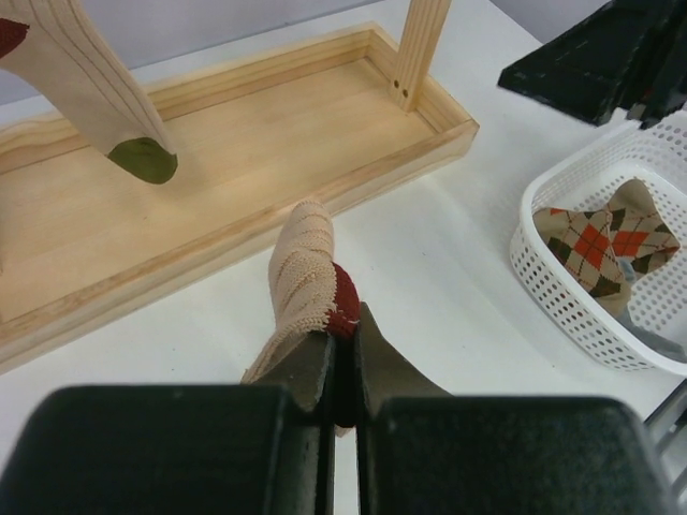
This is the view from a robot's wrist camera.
i need the depth for point (244, 37)
64.6 centimetres from the camera.

Find the depth of point (407, 136).
I'd say 56.2 centimetres.

Taking point (292, 298) as the reference, how far behind it is point (20, 61) in depth?
Roughly 12.7 centimetres.

What distance separates point (76, 348) from the camera?
I'd say 38.3 centimetres.

Report the depth value at point (79, 353).
Point (79, 353) sits about 38.2 centimetres away.

